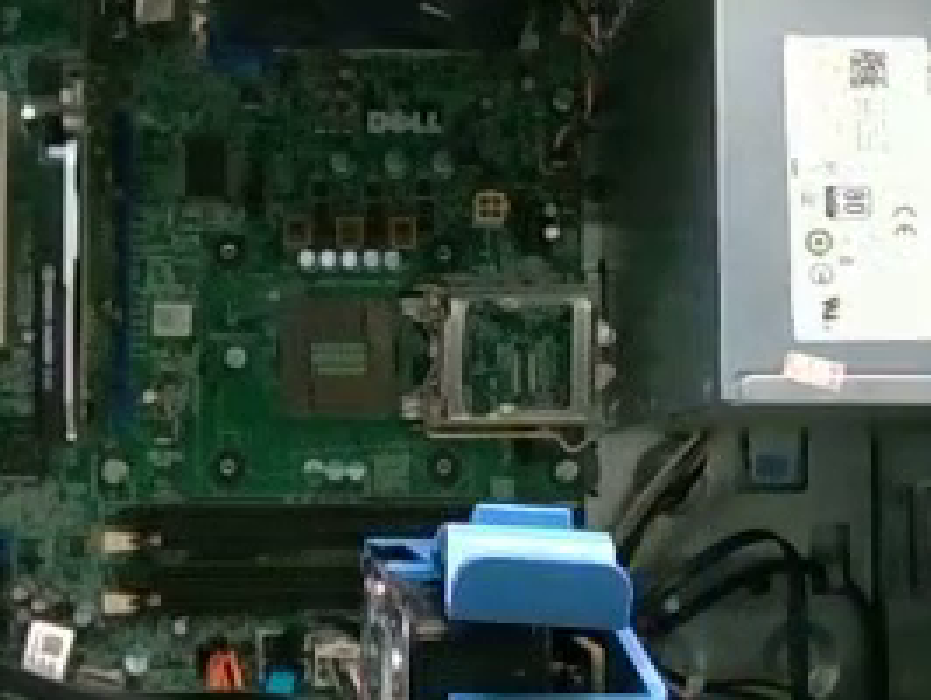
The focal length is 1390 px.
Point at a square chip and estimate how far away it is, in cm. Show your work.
Pixel: (337, 337)
Edge pixels: (339, 299), (339, 414)
Size in pixels = 414 - 299 = 115 px
Real size ≈ 4.0 cm
Distance from the camera = focal length · real size / size in pixels = 1390 · 4.0 / 115 = 48.3 cm
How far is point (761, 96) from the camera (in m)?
0.35
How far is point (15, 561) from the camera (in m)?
0.47
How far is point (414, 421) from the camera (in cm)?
48.0
